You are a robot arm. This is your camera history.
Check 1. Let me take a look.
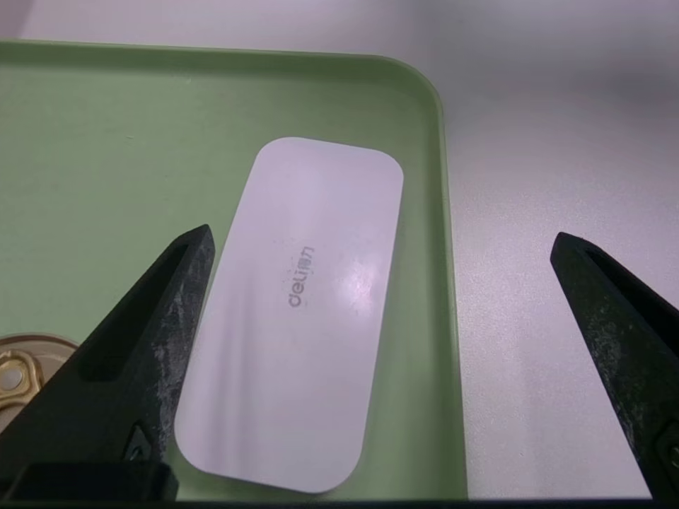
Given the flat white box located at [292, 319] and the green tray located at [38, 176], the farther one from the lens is the green tray.
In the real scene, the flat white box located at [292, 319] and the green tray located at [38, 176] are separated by 15 cm, point to point.
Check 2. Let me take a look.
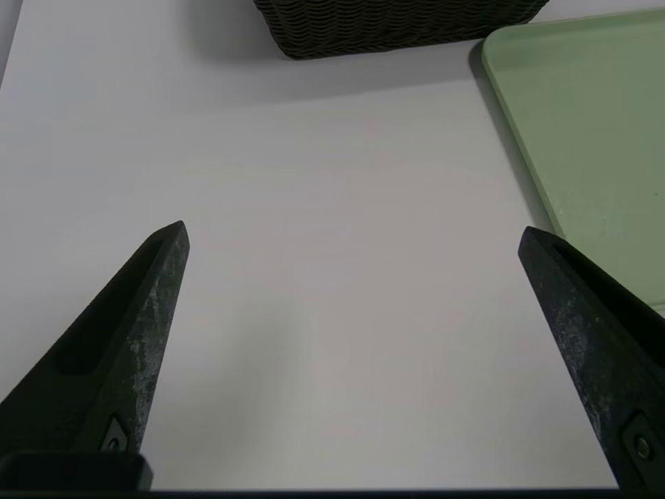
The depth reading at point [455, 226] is 32 cm.
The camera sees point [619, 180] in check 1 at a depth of 22 cm.
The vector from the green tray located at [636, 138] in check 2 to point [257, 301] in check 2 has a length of 32 cm.
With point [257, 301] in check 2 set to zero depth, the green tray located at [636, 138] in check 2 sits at 6 cm.
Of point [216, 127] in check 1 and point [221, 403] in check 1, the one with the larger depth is point [216, 127] in check 1.
